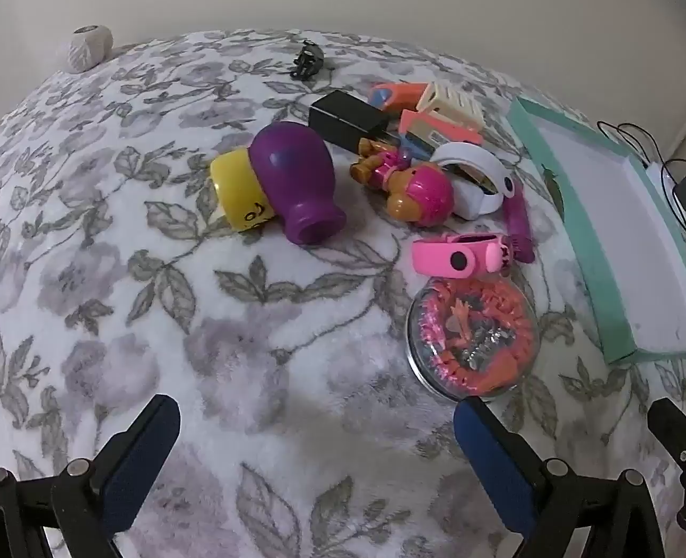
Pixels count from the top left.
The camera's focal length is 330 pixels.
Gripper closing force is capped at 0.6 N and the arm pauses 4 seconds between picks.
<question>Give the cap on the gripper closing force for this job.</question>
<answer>0.6 N</answer>
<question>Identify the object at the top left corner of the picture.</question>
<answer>It is a ball of white string or yarn.</answer>
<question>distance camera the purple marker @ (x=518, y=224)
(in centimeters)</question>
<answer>Somewhere near 20.4 cm.</answer>
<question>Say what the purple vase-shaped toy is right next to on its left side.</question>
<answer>It is right next to a yellow object with a face drawn on it.</answer>
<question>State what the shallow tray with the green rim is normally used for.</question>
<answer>Holding or sorting small items</answer>
